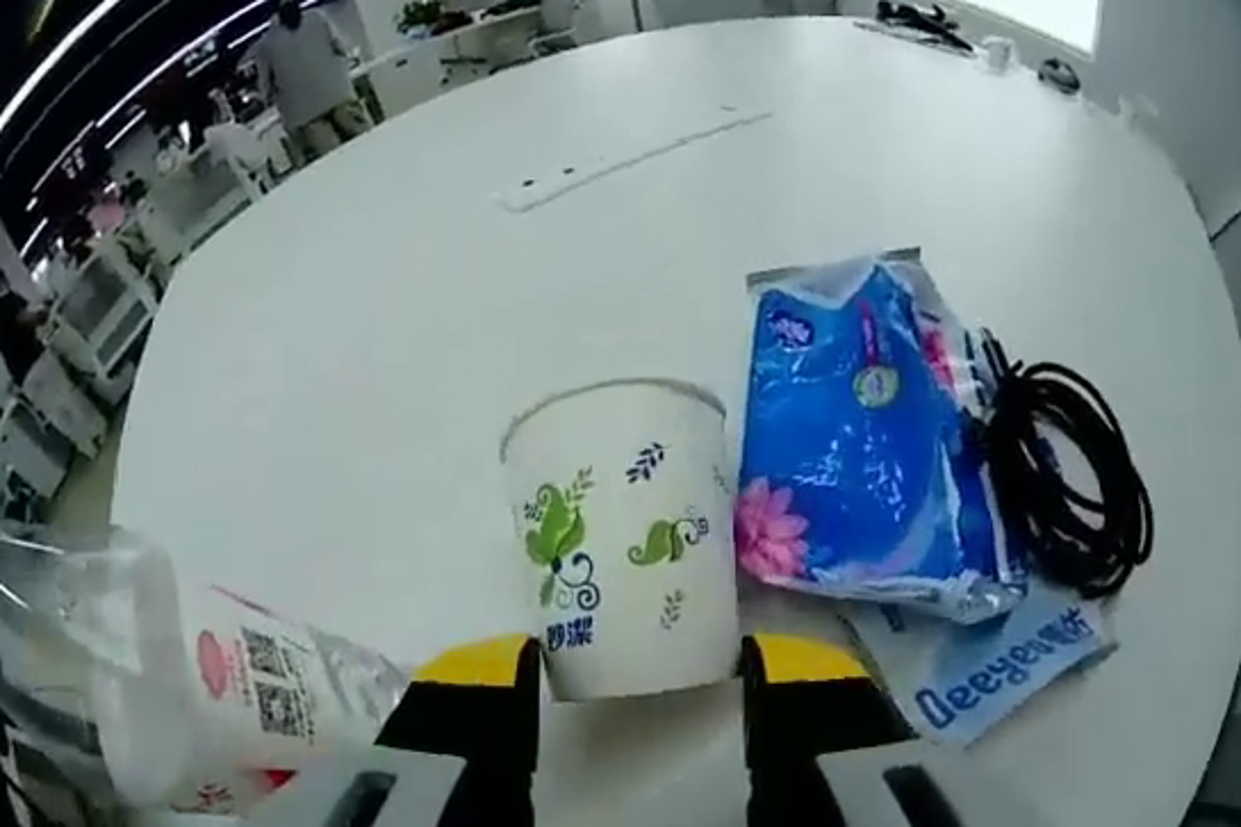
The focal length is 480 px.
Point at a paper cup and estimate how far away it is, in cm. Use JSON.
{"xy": [613, 465], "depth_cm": 11.4}
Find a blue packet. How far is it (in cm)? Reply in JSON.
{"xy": [866, 500], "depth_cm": 14.0}
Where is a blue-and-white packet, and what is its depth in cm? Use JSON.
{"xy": [952, 677], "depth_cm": 11.1}
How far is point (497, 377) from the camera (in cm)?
22.8
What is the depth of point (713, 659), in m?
0.104
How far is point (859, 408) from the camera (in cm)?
16.0
